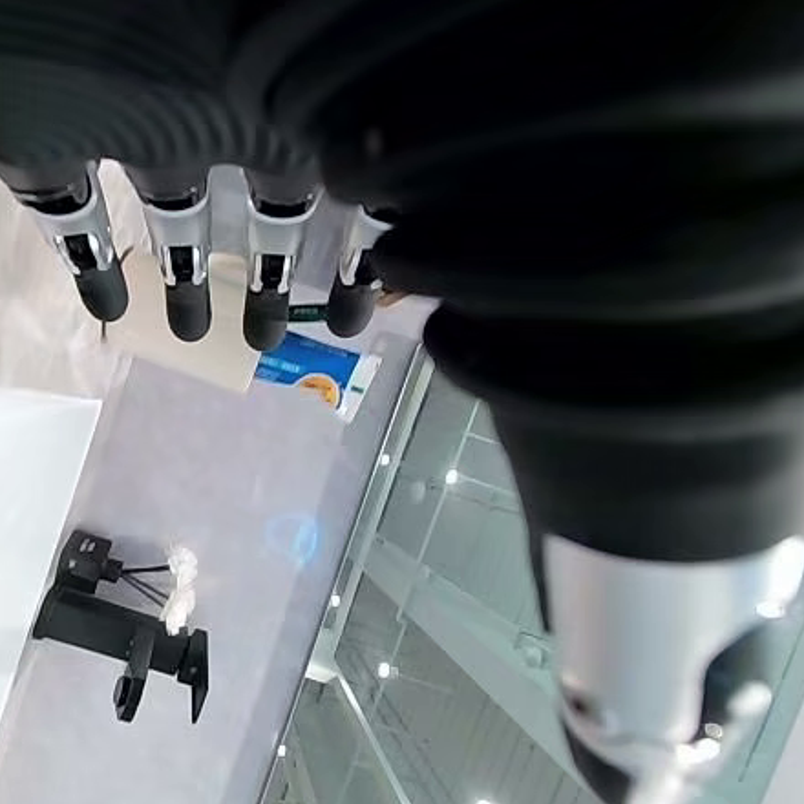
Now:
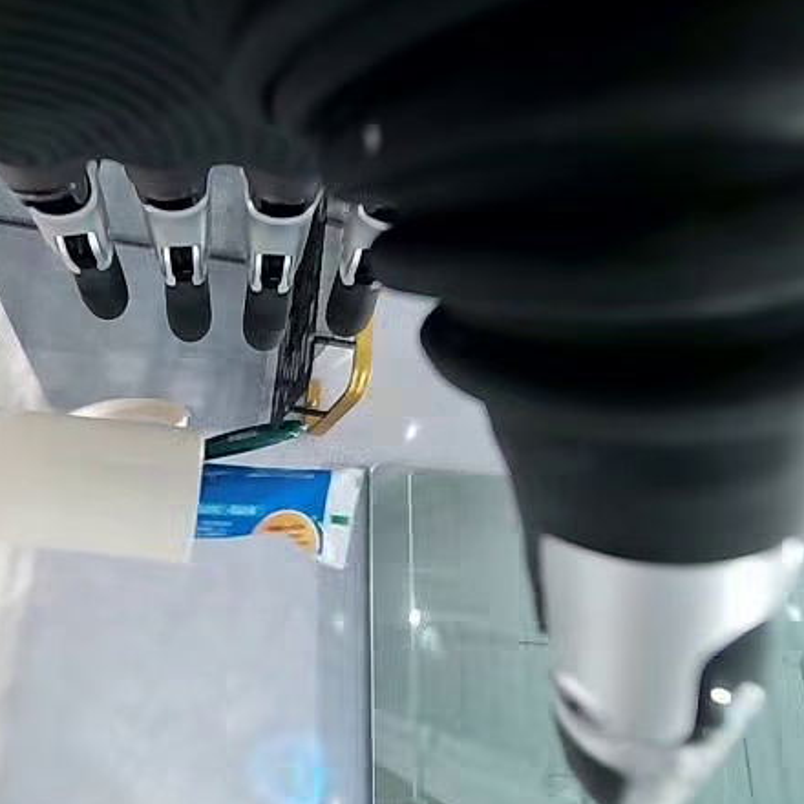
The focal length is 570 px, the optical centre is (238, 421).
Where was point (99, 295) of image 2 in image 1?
on the gripper
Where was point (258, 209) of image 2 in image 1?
on the gripper
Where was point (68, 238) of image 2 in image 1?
on the gripper
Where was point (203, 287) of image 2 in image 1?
on the gripper
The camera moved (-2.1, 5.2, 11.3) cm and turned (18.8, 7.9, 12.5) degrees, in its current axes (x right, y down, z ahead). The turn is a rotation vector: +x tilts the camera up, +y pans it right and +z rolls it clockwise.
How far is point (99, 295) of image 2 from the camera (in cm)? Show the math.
In image 1: it moves with the camera, so can't triangulate
Depth ≈ 16.9 cm
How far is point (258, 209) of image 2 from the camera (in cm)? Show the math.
In image 1: it moves with the camera, so can't triangulate
Depth ≈ 12.8 cm
